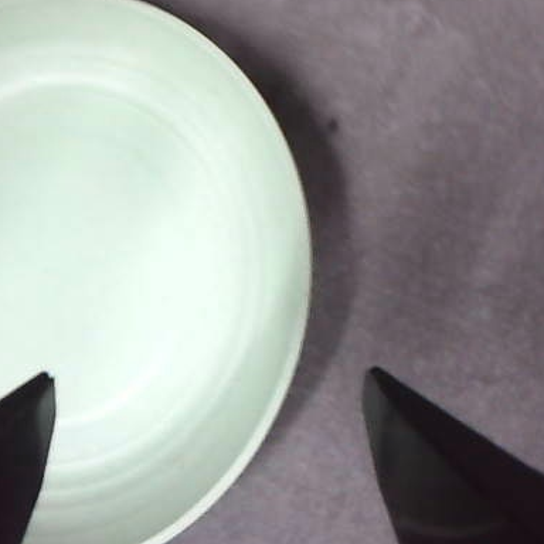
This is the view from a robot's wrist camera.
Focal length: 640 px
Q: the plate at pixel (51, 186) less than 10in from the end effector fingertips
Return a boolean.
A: true
